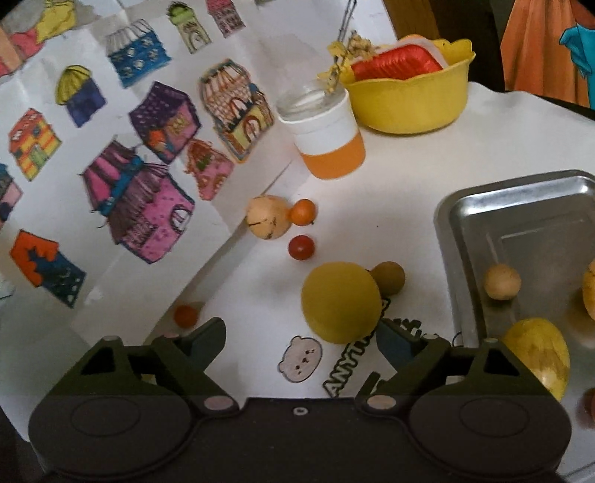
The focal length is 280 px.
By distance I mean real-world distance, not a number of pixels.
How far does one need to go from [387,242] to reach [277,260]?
0.373ft

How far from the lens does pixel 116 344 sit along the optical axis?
75 mm

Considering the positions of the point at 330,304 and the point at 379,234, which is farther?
the point at 379,234

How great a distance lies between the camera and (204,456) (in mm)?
39

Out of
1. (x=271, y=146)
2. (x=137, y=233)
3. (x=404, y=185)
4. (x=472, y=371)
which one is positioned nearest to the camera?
(x=472, y=371)

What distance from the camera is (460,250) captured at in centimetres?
20.2

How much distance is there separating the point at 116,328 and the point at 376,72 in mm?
432

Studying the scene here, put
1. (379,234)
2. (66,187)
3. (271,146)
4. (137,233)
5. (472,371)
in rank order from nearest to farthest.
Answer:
(472,371), (66,187), (137,233), (379,234), (271,146)

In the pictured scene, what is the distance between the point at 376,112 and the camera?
0.983ft

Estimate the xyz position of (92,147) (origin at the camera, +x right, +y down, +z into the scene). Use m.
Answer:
(-0.164, -0.087, 0.162)

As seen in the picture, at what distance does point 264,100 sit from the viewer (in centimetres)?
28.2

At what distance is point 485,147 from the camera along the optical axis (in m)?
0.262

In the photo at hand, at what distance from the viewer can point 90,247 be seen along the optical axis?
0.188 m

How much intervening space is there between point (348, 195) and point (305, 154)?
7.1 centimetres

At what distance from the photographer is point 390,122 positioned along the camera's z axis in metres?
0.307

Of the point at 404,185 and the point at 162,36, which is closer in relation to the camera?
the point at 162,36

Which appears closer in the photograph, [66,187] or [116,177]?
[66,187]

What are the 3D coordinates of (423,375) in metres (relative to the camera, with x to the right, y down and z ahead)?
(0.034, 0.033, 0.066)

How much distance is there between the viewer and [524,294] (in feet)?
0.524

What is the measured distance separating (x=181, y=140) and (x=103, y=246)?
0.117 m

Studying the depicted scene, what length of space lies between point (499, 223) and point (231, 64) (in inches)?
12.17

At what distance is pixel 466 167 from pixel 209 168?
0.897 feet

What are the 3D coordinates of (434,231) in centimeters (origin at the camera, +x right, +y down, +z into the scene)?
(12.2, -2.3, 23.2)
